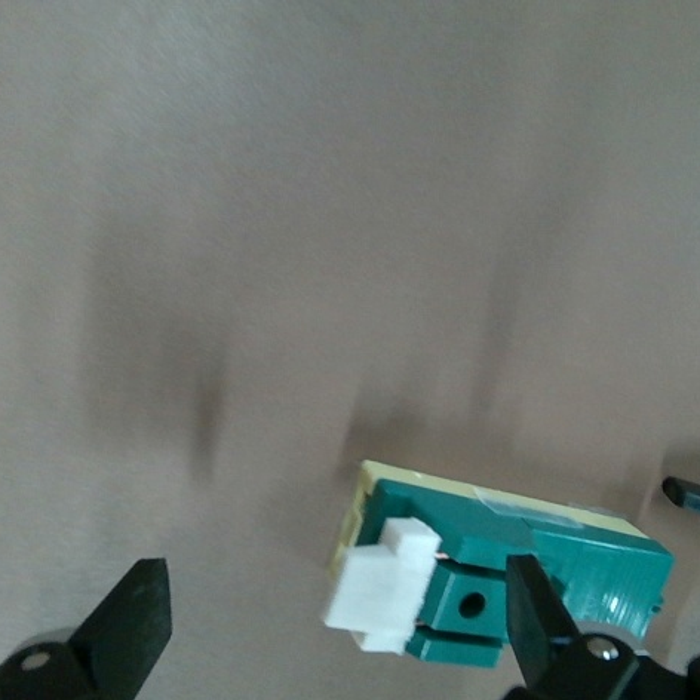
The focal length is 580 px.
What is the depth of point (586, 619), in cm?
20.2
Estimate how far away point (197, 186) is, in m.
0.169
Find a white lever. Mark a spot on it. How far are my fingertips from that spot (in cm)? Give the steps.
Where the fingertips would meet: pixel (338, 567), depth ≈ 16.4 cm
White lever: pixel (383, 586), depth ≈ 16.1 cm
Forward = object depth − fingertip depth = 16.1 − 16.4 = -0.3 cm
Right of the fingertips ≈ 1.3 cm
Down from the fingertips ≈ 0.4 cm
Straight-line distance = √(forward² + right² + down²) = √((-0.3)² + 1.3² + 0.4²) = 1.4 cm
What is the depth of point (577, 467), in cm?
22.6
